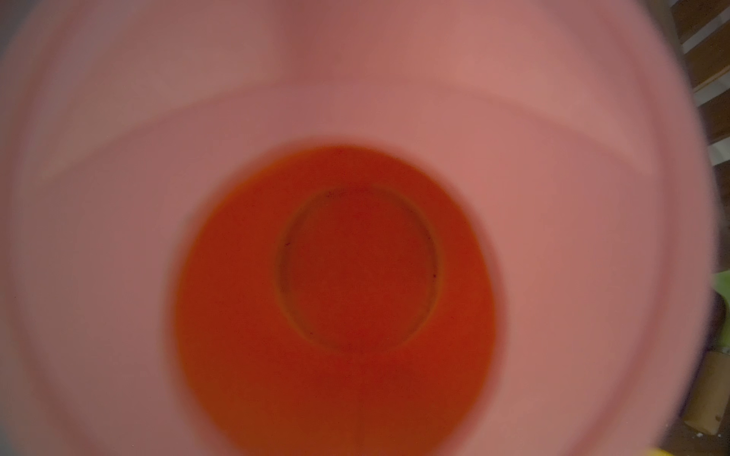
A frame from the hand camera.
The distance between the camera and the surface at (59, 45) comes out to ten centimetres.
The camera is separated from the surface at (299, 398) by ten centimetres.
The distance from the camera to the surface at (312, 437) is seven centimetres.
The camera is separated from the surface at (308, 383) by ten centimetres.
The estimated distance from the surface at (439, 404) to the surface at (307, 385) is five centimetres.
